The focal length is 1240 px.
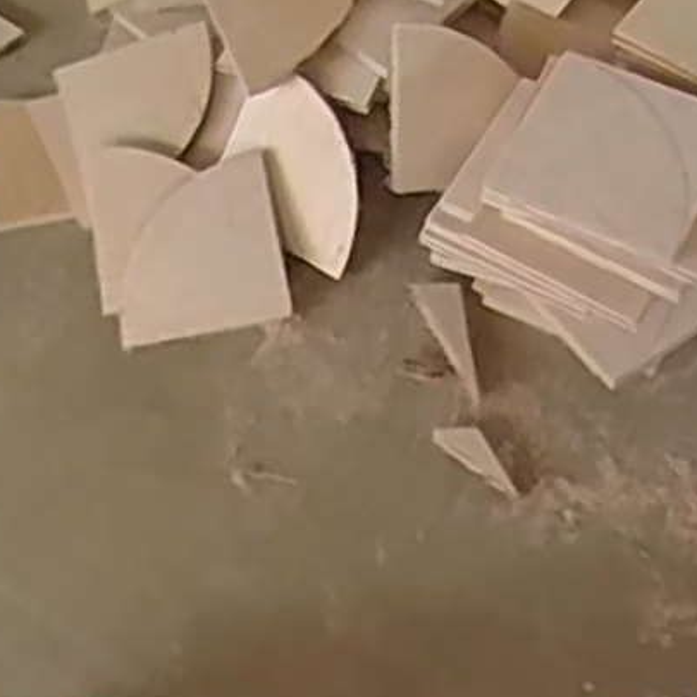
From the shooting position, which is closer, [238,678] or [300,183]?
[238,678]

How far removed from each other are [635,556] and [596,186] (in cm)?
18.9

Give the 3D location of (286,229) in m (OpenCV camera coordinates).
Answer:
(-0.036, -0.070, 0.720)

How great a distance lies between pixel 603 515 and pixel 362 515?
125 mm

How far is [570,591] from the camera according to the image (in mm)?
628

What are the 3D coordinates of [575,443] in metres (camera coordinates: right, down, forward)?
(0.122, 0.051, 0.669)

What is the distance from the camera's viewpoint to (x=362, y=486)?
66.1cm

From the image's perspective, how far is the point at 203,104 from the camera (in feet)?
2.442

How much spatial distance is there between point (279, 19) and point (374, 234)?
0.138 m

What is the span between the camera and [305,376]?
0.699 metres

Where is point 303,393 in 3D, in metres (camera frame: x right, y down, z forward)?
(-0.025, 0.025, 0.694)

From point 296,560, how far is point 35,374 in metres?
0.189

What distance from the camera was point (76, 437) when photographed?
685 millimetres

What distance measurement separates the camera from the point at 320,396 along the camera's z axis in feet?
2.272

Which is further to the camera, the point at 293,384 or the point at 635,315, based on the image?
the point at 293,384

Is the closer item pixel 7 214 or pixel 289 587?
pixel 289 587

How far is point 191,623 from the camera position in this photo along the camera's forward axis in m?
0.632

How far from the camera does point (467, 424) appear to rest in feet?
2.217

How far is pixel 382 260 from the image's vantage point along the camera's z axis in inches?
28.61

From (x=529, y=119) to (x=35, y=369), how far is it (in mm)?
310

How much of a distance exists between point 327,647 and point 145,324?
213 millimetres
